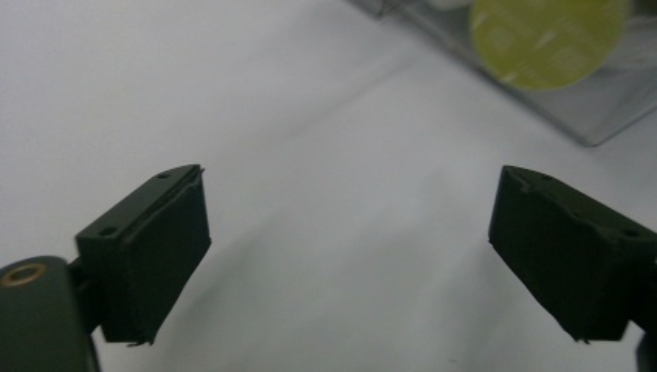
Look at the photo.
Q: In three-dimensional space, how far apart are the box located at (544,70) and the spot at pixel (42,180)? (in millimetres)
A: 200 mm
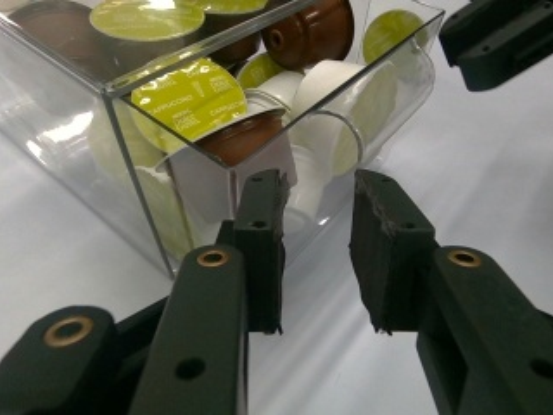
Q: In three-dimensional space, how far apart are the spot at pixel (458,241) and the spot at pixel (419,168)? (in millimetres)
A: 60 mm
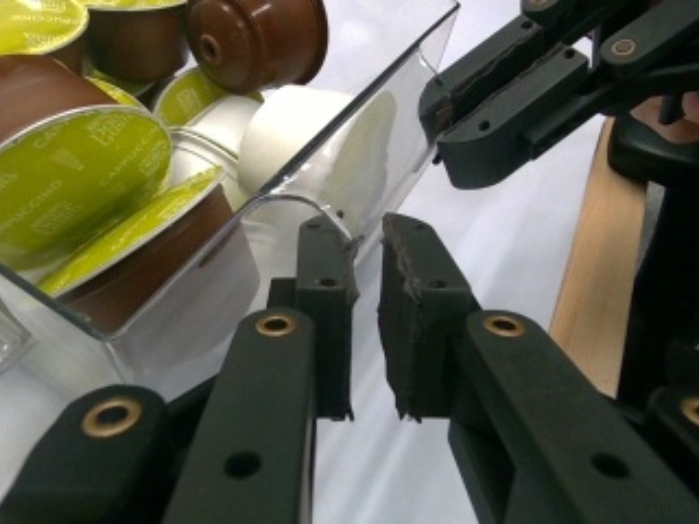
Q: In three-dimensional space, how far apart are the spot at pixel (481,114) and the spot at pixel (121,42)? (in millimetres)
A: 130 mm
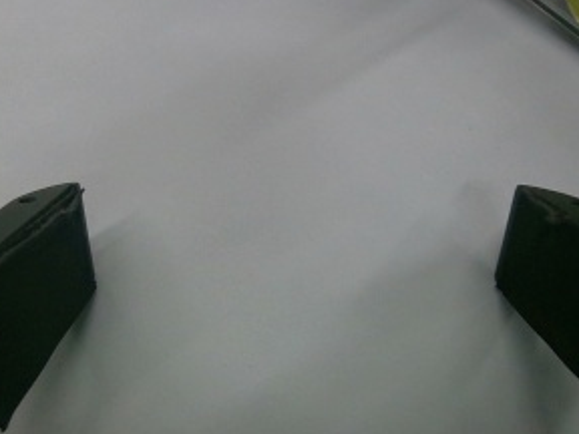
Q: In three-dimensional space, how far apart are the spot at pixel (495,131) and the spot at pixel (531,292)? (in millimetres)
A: 54 mm
